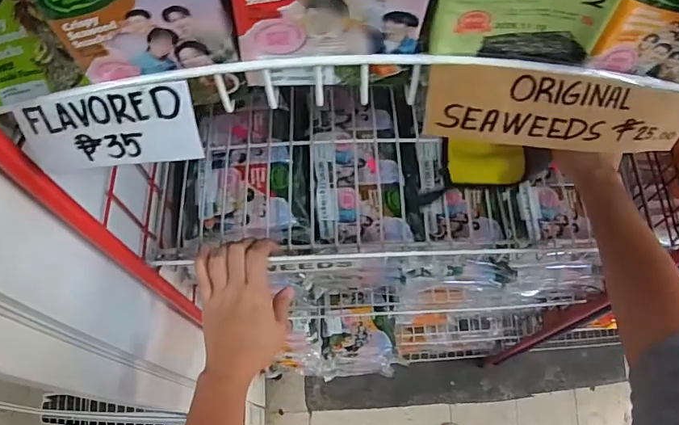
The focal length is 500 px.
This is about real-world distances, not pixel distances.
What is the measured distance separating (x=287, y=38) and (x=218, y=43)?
0.033 metres

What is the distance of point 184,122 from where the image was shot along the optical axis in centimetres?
25.8

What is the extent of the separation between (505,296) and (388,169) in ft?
0.920

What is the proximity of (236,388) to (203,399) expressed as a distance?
33 mm

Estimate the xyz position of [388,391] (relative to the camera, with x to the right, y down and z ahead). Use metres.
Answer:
(0.143, 0.504, 1.346)

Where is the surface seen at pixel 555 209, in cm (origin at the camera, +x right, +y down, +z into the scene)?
(29.0, -1.2, 62.8)

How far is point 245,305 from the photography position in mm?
468

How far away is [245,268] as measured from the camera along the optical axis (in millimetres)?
481

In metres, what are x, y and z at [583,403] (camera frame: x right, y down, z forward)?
(0.749, 0.549, 1.296)

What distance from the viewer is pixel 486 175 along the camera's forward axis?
0.577 m

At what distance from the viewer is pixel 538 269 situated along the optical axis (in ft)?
2.185

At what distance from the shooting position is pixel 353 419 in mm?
1304

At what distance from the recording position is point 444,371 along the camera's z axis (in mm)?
1348

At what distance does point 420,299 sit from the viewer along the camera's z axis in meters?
0.827

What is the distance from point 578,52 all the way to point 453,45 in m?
0.067

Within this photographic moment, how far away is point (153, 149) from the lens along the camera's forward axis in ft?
0.888
